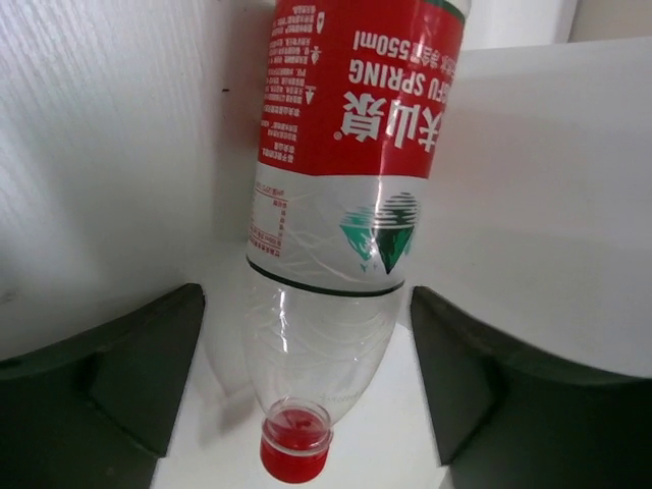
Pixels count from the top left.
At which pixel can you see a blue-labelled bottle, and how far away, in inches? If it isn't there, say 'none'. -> none
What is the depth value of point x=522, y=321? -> Roughly 5.9 inches
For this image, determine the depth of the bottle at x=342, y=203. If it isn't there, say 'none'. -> Roughly 4.9 inches
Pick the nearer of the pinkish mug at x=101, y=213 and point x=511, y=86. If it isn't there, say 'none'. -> none
